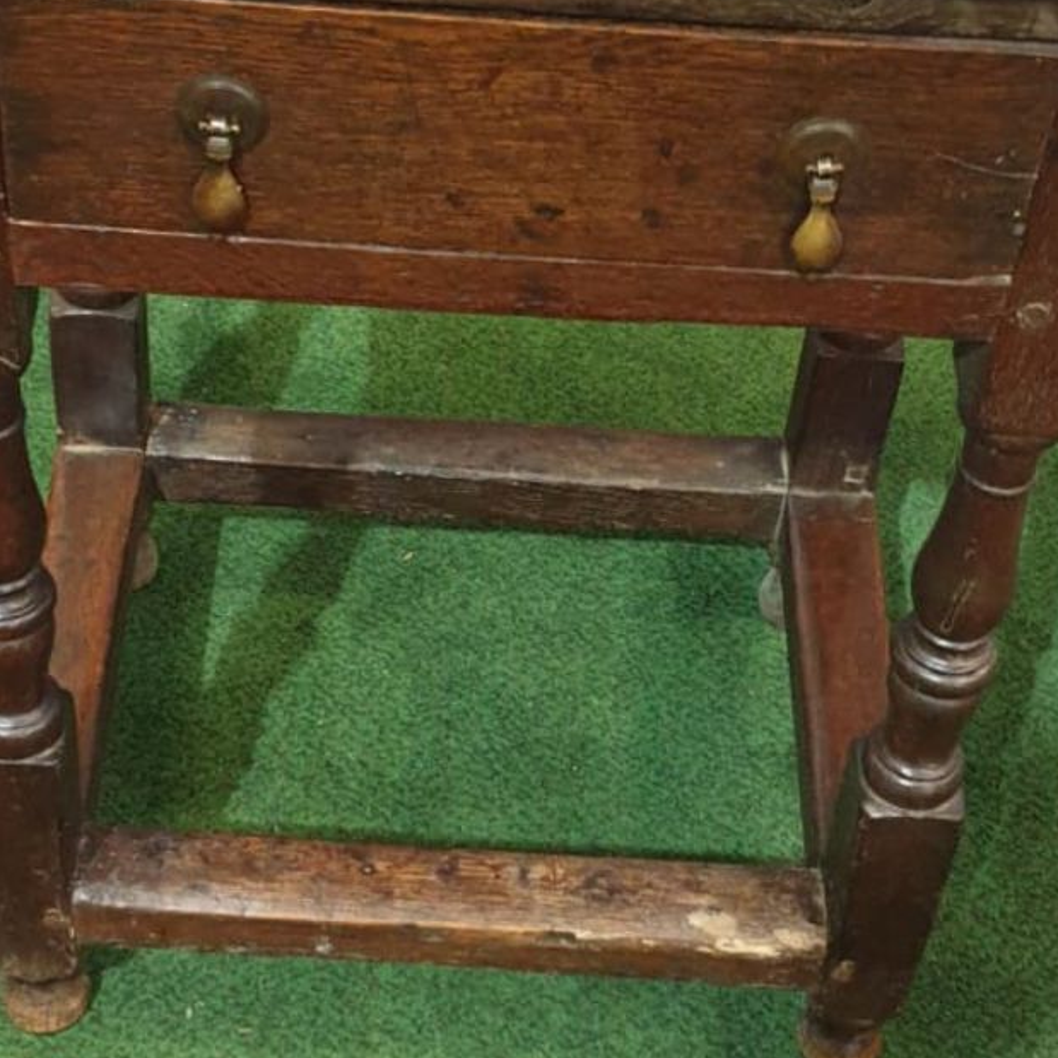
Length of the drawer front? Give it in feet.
1.5 ft
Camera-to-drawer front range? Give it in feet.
4.2 ft
